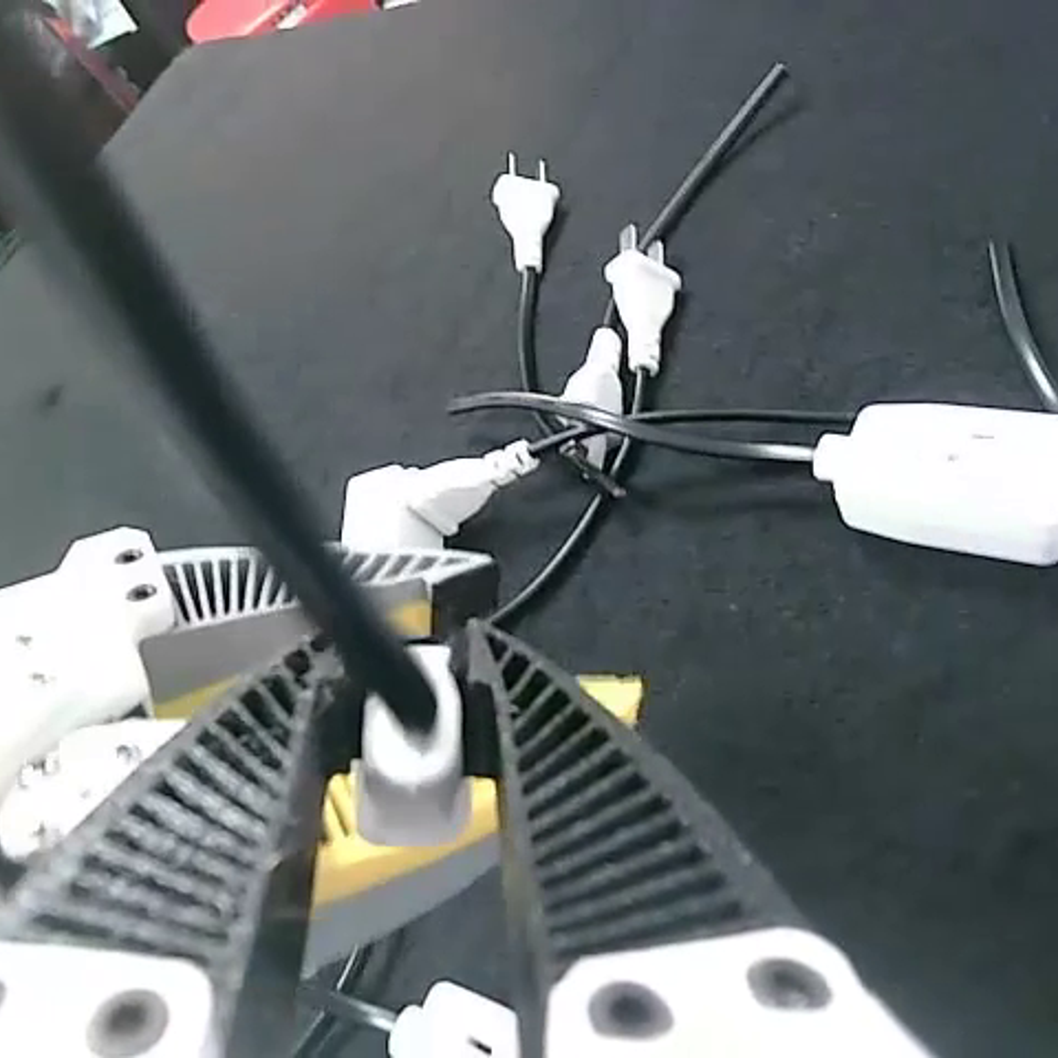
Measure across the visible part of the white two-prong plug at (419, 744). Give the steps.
Actual size ≈ 1.2 cm
Opposite edges: (360, 750), (464, 741)
Size in pixels = √((464 - 360)² + (750 - 741)²) = 104 px
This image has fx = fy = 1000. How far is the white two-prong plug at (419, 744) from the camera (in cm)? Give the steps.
Depth = focal length · actual size / size in pixels = 1000 · 1.2 / 104 = 11.5 cm
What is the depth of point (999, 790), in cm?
20.4
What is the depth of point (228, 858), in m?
0.088
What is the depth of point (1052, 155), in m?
0.280
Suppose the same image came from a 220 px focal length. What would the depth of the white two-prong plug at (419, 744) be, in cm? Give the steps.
Depth = focal length · actual size / size in pixels = 220 · 1.2 / 104 = 2.5 cm
